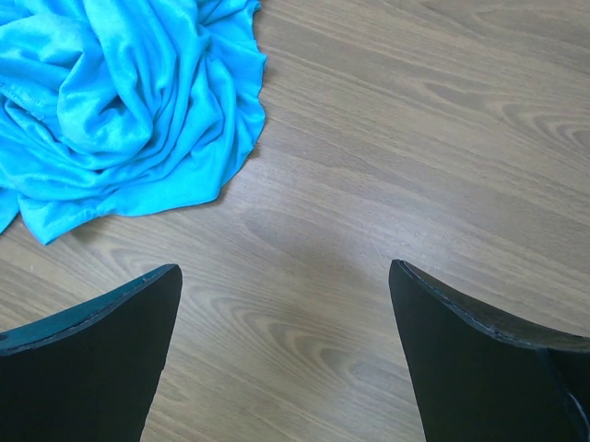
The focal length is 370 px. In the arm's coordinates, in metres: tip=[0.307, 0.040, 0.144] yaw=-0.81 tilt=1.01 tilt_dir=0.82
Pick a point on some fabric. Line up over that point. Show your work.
Fabric: pixel (132, 114)
Going straight down, the gripper lands at: (308, 271)
Offset right in the picture ≈ -0.116 m
Offset up in the picture ≈ 0.109 m
Picture right, in the arm's axes = (cos(yaw), sin(yaw)) = (cos(-0.81), sin(-0.81)) = (0.689, -0.724)
Picture up, in the arm's axes = (-sin(yaw), cos(yaw)) = (0.724, 0.689)
Move = offset right * picture right + offset up * picture up = -0.116 * (0.689, -0.724) + 0.109 * (0.724, 0.689) = (-0.001, 0.159) m
Target = tip + move = (0.307, 0.040) + (-0.001, 0.159) = (0.306, 0.199) m
Length of the move = sqrt((-0.001)^2 + 0.159^2) = 0.159 m
Lined up to begin with (within 0.02 m)? 0.159 >= 0.02, so no
